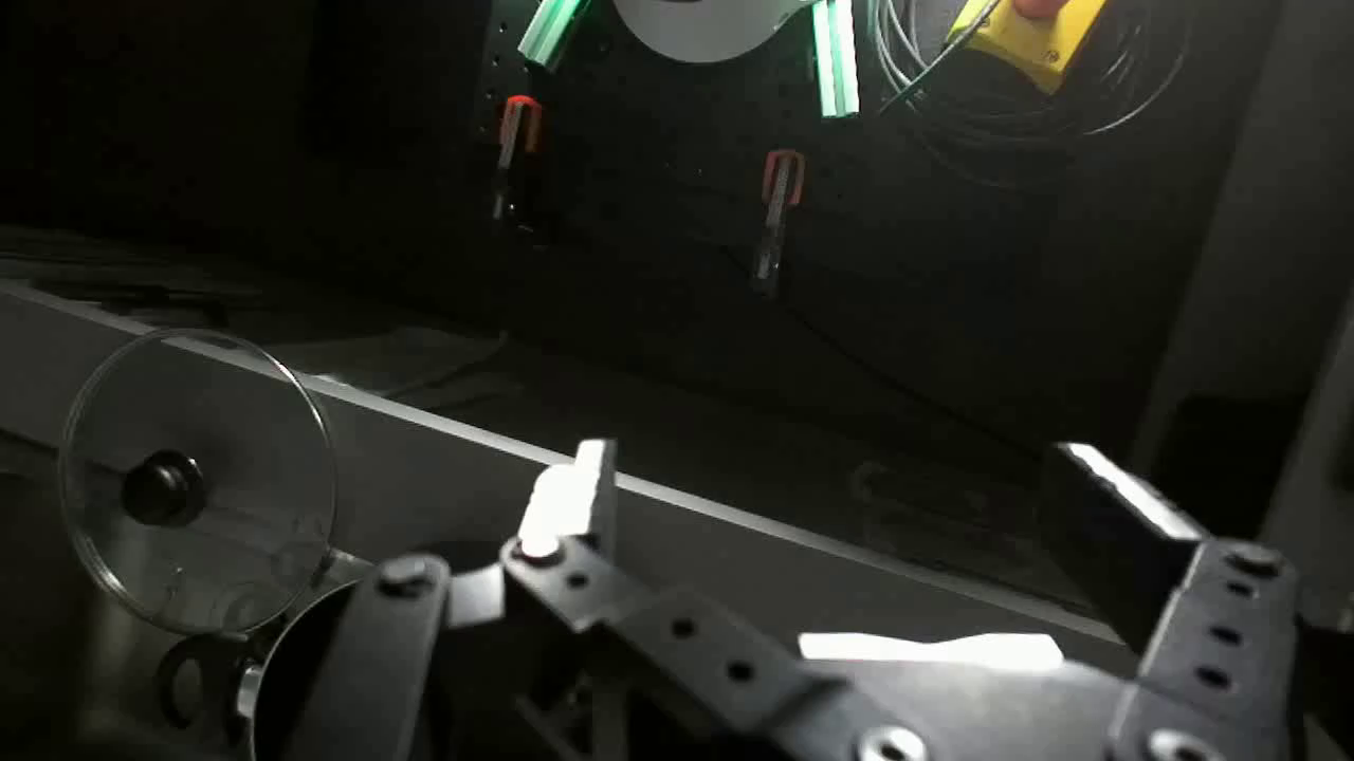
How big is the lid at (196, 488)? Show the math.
Physical size ≈ 25.1 cm
Endpoints: (196, 329), (196, 632)
Size in pixels = 632 − 329 = 303 px
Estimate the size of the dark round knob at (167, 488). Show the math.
Physical size ≈ 5.5 cm
Endpoints: (122, 488), (203, 488)
Size in pixels = 203 − 122 = 81 px
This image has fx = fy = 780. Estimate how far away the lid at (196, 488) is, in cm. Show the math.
Distance from the camera = focal length × physical size / size in pixels = 780 × 25.1 / 303 = 64.6 cm
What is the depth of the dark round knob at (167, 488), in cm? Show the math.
Distance from the camera = focal length × physical size / size in pixels = 780 × 5.5 / 81 = 53.0 cm
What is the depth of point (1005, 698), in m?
0.089
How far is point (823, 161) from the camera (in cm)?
56.1
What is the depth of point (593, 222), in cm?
60.3
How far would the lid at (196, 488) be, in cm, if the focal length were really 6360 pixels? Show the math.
Distance from the camera = focal length × physical size / size in pixels = 6360 × 25.1 / 303 = 526.9 cm
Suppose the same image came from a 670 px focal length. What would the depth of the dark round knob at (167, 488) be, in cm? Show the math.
Distance from the camera = focal length × physical size / size in pixels = 670 × 5.5 / 81 = 45.5 cm
